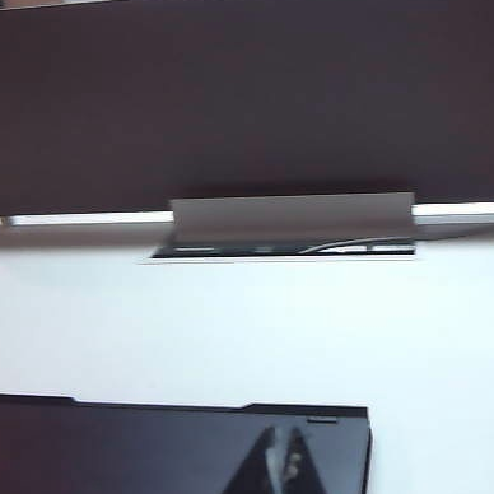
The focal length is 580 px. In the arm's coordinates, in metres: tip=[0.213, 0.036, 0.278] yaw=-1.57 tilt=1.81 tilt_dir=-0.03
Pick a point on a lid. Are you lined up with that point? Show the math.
Lid: pixel (110, 455)
Where the gripper would land, going straight down: below the image
Error right in the image ≈ -0.193 m
Error up in the image ≈ 0.272 m
Image right, in the arm's axes = (cos(yaw), sin(yaw)) = (cos(-1.57), sin(-1.57)) = (0.001, -1.000)
Image up, in the arm's axes = (-sin(yaw), cos(yaw)) = (1.000, 0.001)
Move = error right × image right + error up × image up = -0.193 × (0.001, -1.000) + 0.272 × (1.000, 0.001) = (0.272, 0.193) m
New position = tip + move = (0.213, 0.036) + (0.272, 0.193) = (0.485, 0.229) m
Length of the move = √(0.272² + 0.193²) = 0.334 m
Lined up (within 0.02 m)? 0.334 ≥ 0.02, so no
